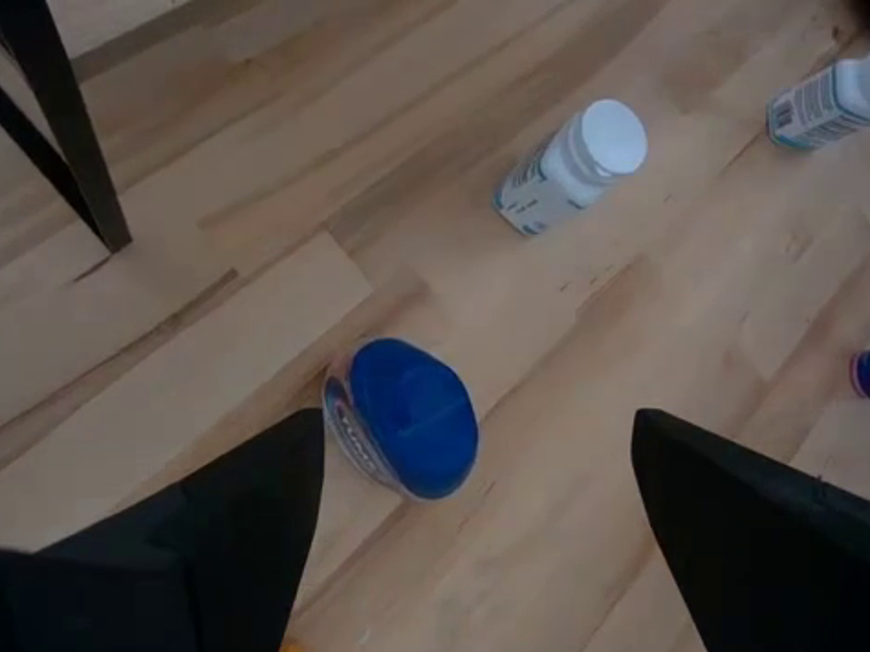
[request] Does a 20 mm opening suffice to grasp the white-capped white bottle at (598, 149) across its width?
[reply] No
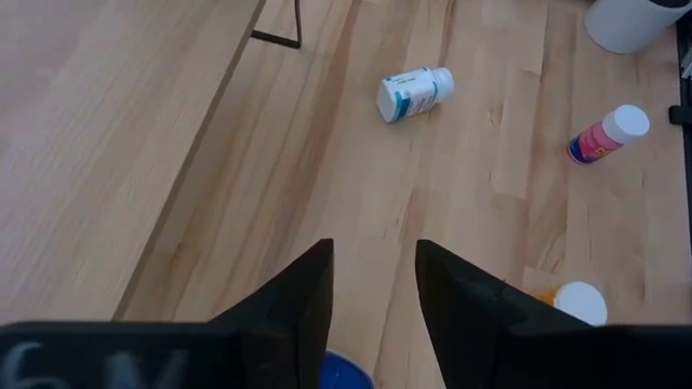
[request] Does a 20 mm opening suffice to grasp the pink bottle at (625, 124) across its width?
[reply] No
